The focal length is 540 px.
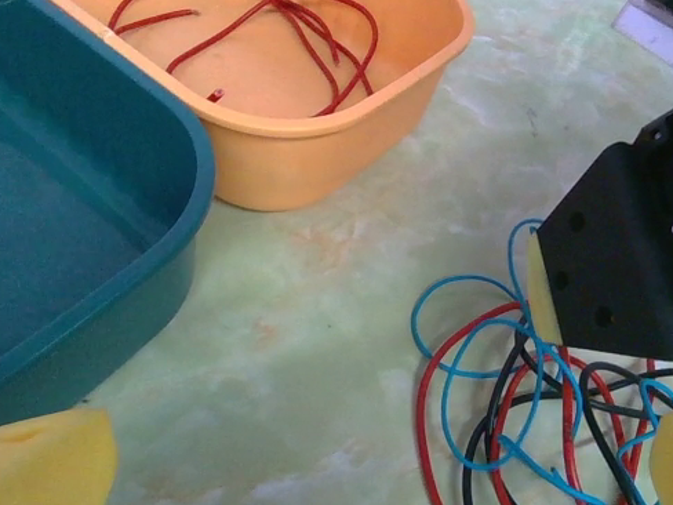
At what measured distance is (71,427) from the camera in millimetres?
87

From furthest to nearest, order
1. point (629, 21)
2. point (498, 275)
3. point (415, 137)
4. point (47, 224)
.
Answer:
point (415, 137) → point (498, 275) → point (47, 224) → point (629, 21)

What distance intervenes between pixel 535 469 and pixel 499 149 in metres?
0.178

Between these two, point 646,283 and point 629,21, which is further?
point 629,21

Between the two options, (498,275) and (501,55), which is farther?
(501,55)

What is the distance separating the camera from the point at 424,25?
0.940 ft

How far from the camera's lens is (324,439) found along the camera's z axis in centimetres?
19.7

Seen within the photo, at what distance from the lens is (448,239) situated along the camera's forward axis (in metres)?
0.259

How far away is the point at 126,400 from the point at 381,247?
12.1cm

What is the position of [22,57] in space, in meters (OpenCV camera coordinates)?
(-0.132, -0.083, 0.235)

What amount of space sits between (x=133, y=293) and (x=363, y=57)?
22.4 centimetres

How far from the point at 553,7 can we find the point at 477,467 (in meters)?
0.369

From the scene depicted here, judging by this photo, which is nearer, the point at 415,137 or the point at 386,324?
the point at 386,324

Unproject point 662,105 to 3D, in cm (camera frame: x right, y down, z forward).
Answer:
(22.6, -10.2, 35.5)

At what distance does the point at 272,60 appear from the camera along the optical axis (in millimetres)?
312

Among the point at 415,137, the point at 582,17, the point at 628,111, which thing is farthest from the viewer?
the point at 582,17

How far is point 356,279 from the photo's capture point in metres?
0.238

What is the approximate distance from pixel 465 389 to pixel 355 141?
0.110 meters

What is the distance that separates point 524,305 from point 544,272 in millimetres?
84

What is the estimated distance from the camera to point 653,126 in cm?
13.7

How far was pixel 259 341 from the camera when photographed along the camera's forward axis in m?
0.215

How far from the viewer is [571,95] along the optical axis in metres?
0.344

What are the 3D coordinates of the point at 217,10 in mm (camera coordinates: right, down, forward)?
(-72, -148, 331)
